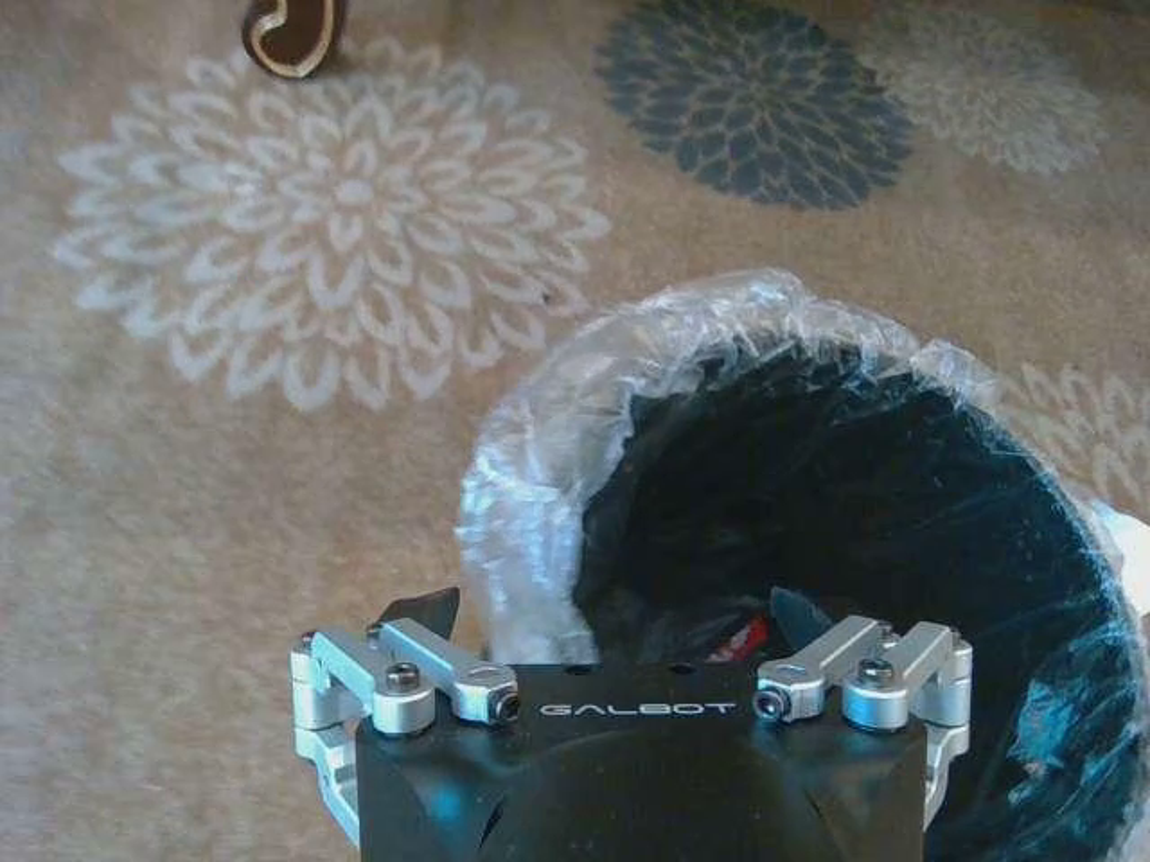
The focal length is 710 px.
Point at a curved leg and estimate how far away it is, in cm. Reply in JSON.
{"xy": [290, 35], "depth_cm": 64.0}
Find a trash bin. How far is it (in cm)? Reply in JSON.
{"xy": [741, 435], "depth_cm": 31.3}
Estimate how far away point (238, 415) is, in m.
0.506
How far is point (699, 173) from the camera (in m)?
0.722
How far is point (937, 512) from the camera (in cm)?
31.5
